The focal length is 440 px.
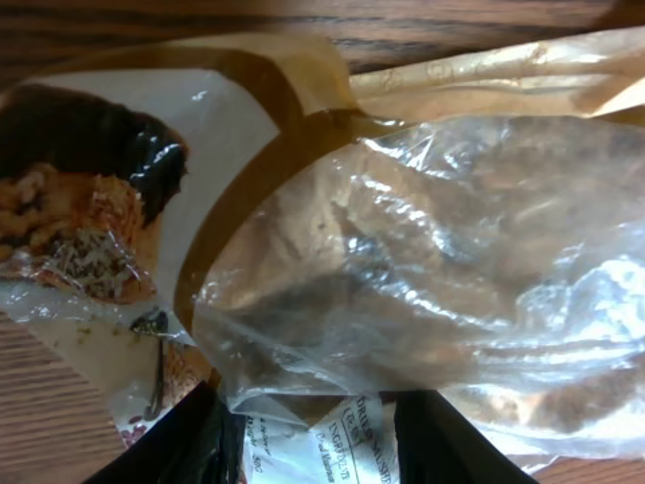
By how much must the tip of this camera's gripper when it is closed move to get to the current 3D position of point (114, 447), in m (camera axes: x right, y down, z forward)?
(-0.056, 0.025, 0.028)

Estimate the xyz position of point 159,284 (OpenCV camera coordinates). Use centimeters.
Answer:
(-3.2, 0.8, 8.4)

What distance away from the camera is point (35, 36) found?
69 millimetres

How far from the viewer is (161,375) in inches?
3.53

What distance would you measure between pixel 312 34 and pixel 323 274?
0.154 ft

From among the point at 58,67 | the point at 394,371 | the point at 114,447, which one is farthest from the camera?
the point at 114,447

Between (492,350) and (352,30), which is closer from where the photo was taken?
(352,30)

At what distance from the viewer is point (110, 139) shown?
74 mm

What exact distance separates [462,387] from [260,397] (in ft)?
0.153

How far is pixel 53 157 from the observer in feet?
0.234

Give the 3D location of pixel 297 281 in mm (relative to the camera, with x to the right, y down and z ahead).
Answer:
(-5, 8, 92)

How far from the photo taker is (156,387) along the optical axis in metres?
0.090

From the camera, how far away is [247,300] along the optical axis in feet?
0.294

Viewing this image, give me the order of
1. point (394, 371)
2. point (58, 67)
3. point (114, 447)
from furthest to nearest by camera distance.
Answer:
point (114, 447) > point (394, 371) > point (58, 67)

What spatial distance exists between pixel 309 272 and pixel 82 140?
49 millimetres

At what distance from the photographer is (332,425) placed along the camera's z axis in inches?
3.62

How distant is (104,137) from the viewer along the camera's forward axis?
0.240 feet

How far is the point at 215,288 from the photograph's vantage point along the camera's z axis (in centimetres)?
8.9

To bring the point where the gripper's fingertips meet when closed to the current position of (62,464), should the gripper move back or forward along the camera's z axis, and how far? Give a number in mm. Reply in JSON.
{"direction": "forward", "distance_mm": 27}

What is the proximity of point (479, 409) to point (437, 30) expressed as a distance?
0.085 m

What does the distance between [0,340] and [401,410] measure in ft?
0.299

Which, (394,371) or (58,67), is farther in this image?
(394,371)

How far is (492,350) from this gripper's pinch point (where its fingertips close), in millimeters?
44

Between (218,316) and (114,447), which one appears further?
(114,447)

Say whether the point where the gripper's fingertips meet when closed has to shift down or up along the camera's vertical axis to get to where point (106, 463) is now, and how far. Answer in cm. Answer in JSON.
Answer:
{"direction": "down", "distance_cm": 3.2}

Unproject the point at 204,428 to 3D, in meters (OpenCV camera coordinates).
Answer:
(-0.020, 0.032, 0.075)
